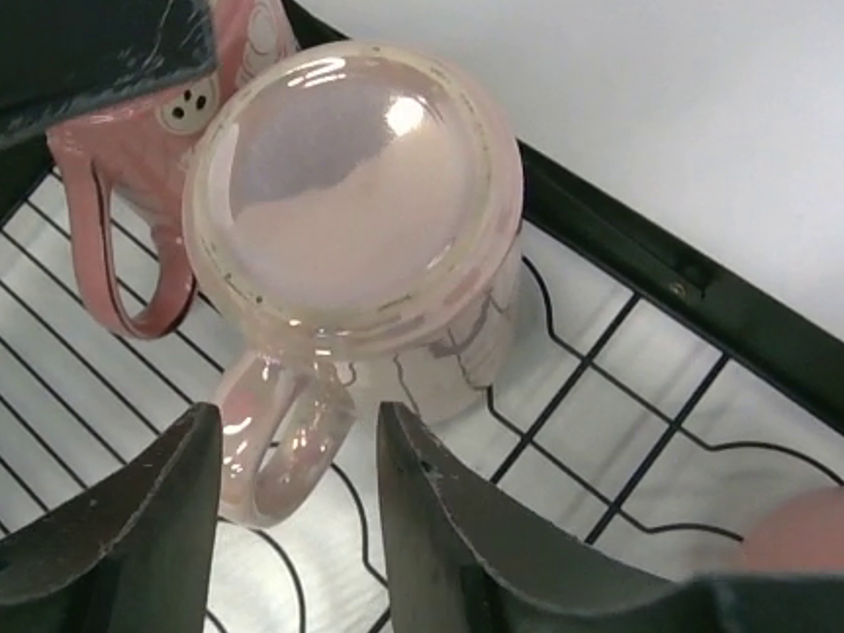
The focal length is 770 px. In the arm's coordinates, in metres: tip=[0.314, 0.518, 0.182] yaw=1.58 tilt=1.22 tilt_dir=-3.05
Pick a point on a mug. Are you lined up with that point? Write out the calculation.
Mug: at (353, 198)
Spot straight below the gripper: (389, 495)
Offset right in the picture ~ 0.009 m, after correcting for the viewing angle (in raw pixels, the point is left of the landing spot)
Offset up in the picture ~ 0.056 m
Picture right, in the arm's axes = (cos(yaw), sin(yaw)) = (cos(1.58), sin(1.58)) = (-0.009, 1.000)
Picture up, in the arm's axes = (-sin(yaw), cos(yaw)) = (-1.000, -0.009)
Move = offset right * picture right + offset up * picture up = 0.009 * (-0.009, 1.000) + 0.056 * (-1.000, -0.009) = (-0.056, 0.008) m
Goal = tip + move = (0.314, 0.518) + (-0.056, 0.008) = (0.258, 0.526) m
Length of the move = sqrt((-0.056)**2 + 0.008**2) = 0.057 m
Lined up (within 0.02 m)? 0.057 >= 0.02, so no
